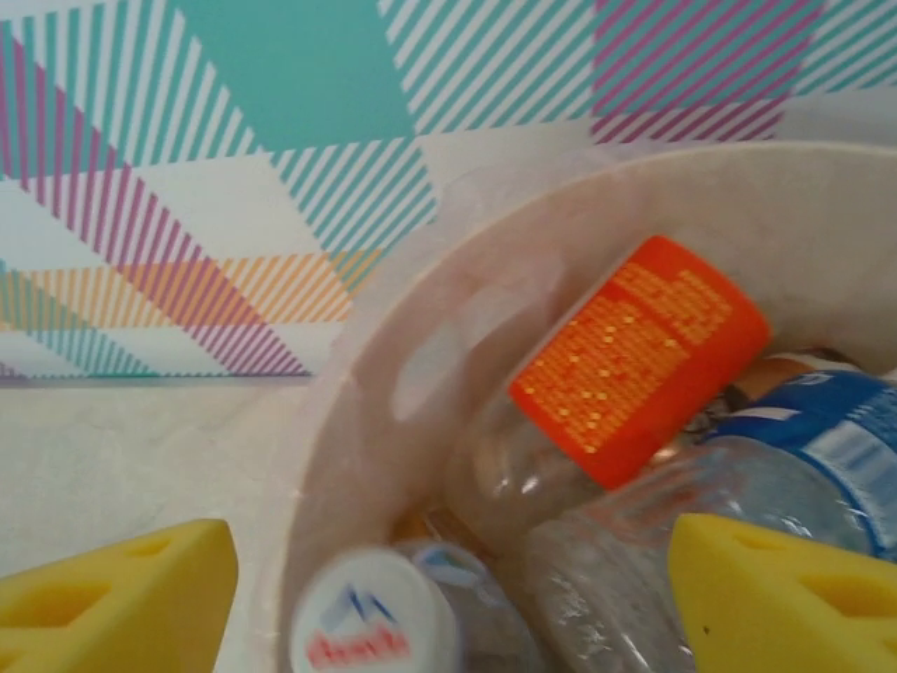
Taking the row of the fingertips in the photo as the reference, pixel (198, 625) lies below it.
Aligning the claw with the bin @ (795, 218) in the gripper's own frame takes 12.5 cm right and 2.5 cm up.
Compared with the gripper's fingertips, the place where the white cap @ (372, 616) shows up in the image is lower.
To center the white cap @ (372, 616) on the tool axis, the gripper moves 1.7 cm left and 3.7 cm down.
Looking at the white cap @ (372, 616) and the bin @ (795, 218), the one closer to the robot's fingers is the white cap.
